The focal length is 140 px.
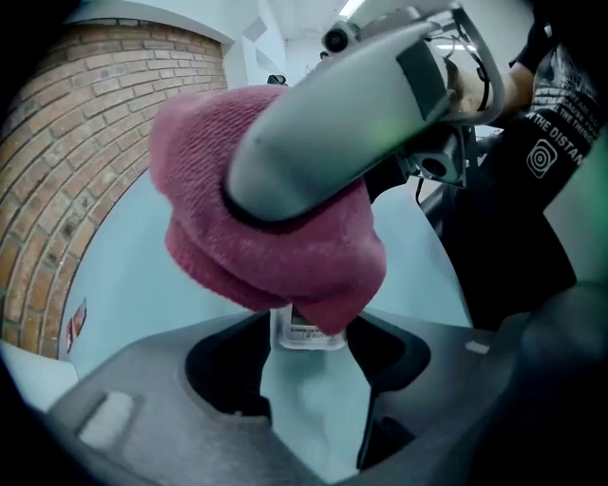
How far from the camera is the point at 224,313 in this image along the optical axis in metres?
0.108

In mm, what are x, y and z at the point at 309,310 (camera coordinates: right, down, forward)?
(1, 35, 64)

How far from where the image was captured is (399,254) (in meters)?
0.141

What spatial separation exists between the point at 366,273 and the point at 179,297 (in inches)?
6.86

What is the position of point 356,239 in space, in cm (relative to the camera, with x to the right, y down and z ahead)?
(2.2, 0.0, 6.2)

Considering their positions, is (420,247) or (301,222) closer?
(301,222)

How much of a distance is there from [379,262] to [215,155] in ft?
0.270

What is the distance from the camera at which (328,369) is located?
0.279 feet

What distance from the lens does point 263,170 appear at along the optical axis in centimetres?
3.9

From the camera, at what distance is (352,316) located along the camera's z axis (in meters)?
0.069

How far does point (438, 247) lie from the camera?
0.145 m

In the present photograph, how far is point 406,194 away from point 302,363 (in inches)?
10.42

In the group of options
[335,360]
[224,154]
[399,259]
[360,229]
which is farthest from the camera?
[399,259]

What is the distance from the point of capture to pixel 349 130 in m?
0.036

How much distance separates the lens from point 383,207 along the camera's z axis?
18.4 cm

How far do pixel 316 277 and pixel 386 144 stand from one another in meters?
0.055

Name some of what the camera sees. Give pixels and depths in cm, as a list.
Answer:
- white remote control (306,331): 7.9 cm
- pink cloth (257,256): 5.2 cm

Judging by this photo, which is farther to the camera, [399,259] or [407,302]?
[399,259]
